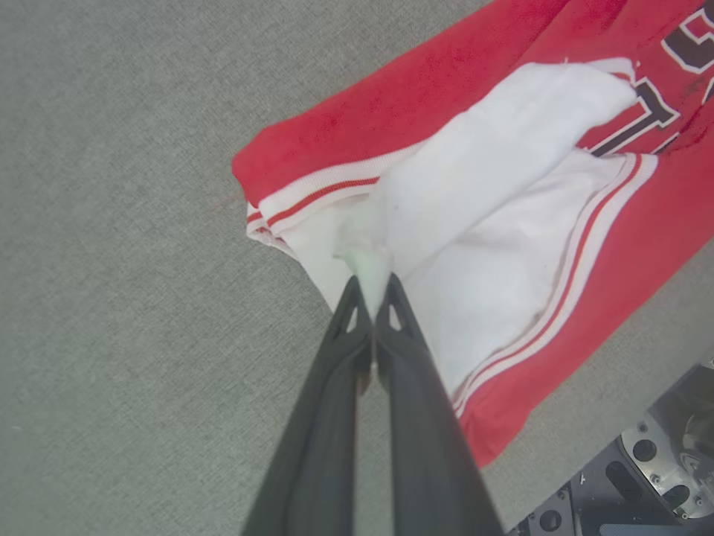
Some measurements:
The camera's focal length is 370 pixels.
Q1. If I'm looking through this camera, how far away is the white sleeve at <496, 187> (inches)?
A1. 6.1 in

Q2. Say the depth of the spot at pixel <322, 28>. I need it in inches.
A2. 7.4 in

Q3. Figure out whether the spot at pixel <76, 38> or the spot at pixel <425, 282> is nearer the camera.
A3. the spot at pixel <425, 282>

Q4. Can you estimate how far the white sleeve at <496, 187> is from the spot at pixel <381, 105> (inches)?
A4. 2.9 in

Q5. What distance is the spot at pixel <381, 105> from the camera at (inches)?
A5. 7.2 in

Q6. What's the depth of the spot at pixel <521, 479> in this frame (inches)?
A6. 8.0 in

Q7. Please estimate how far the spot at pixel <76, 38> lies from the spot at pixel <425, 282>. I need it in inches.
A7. 9.3 in

